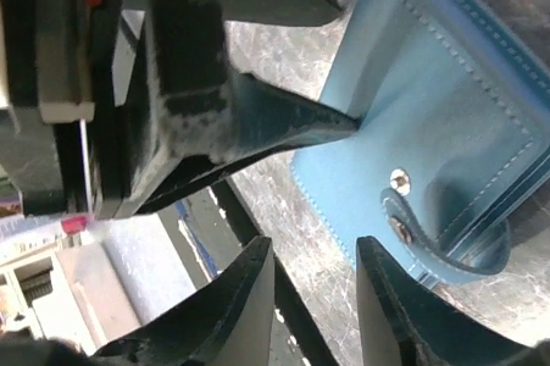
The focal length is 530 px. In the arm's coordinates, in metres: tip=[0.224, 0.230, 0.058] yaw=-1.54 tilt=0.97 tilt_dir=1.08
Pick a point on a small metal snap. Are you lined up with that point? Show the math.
Small metal snap: pixel (399, 177)
Going straight down, the gripper lands at: (381, 217)
Offset right in the picture ≈ -0.002 m
Offset up in the picture ≈ 0.011 m
Picture right, in the arm's axes = (cos(yaw), sin(yaw)) = (cos(-1.54), sin(-1.54)) = (0.031, -1.000)
Picture up, in the arm's axes = (-sin(yaw), cos(yaw)) = (1.000, 0.031)
Move = offset right · picture right + offset up · picture up = -0.002 · (0.031, -1.000) + 0.011 · (1.000, 0.031) = (0.011, 0.002) m
New position = tip + move = (0.224, 0.230) + (0.011, 0.002) = (0.235, 0.232) m
Length of the move = √(0.011² + 0.002²) = 0.011 m
Lined up (within 0.02 m)? 0.011 < 0.02, so yes
